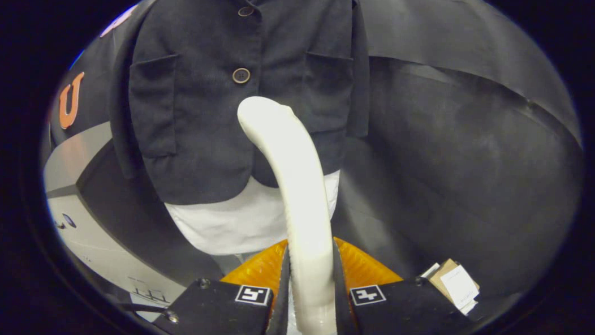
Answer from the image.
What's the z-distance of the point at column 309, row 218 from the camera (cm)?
~10.6 centimetres
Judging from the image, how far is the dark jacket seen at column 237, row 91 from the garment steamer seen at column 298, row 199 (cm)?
~12.1 centimetres
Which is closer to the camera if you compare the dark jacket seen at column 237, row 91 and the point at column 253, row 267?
the point at column 253, row 267
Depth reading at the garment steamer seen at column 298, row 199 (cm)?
~11.1 centimetres
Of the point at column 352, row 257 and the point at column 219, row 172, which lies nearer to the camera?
the point at column 352, row 257
